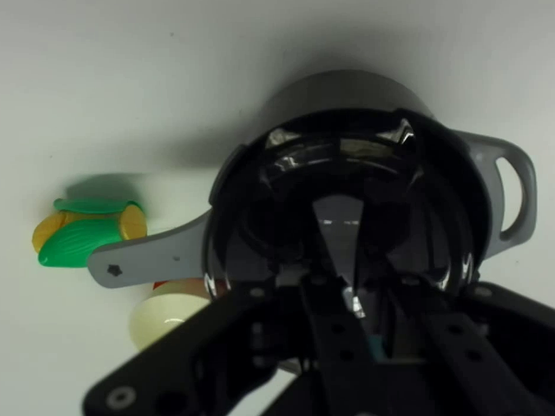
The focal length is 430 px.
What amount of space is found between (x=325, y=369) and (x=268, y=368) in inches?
1.65

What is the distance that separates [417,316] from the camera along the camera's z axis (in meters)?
0.11

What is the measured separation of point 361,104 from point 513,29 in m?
0.12

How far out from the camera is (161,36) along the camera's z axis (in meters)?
0.23

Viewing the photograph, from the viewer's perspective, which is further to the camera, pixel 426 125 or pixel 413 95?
pixel 413 95

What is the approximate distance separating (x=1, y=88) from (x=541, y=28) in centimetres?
29.3

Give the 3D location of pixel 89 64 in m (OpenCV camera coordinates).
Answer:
(-0.105, -0.081, 0.238)

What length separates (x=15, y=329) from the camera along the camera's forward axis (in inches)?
14.13

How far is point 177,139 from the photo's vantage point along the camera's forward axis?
0.26 meters

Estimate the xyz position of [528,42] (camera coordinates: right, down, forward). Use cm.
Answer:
(12.4, -8.2, 22.0)

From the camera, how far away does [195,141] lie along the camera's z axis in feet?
0.85

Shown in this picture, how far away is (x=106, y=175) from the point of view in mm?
274

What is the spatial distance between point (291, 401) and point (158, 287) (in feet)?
0.70

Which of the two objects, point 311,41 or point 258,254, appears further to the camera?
point 311,41

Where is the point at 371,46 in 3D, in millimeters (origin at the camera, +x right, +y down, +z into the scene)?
(48, -83, 225)

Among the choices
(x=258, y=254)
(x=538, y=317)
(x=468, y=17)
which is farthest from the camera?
(x=468, y=17)

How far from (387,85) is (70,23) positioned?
16.9 centimetres

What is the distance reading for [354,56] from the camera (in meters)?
0.23

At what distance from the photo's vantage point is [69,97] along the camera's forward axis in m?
0.25

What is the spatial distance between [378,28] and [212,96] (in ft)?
0.31

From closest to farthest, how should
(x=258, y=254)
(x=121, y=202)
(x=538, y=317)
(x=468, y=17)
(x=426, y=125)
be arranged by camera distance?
(x=538, y=317), (x=426, y=125), (x=258, y=254), (x=468, y=17), (x=121, y=202)

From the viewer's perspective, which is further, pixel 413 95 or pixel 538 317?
pixel 413 95

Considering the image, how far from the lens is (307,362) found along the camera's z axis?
108 mm
